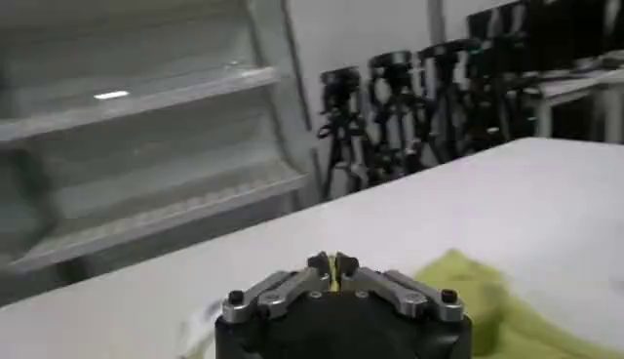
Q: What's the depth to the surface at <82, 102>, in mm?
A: It's roughly 1189 millimetres from the lens.
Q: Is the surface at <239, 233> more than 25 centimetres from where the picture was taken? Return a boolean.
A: true
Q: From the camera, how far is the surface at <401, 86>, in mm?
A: Approximately 1346 millimetres.
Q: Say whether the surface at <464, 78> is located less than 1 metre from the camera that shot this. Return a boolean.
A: false
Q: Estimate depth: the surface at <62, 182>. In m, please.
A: Depth: 1.204 metres.
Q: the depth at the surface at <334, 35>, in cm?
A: Estimated at 163.1 centimetres.
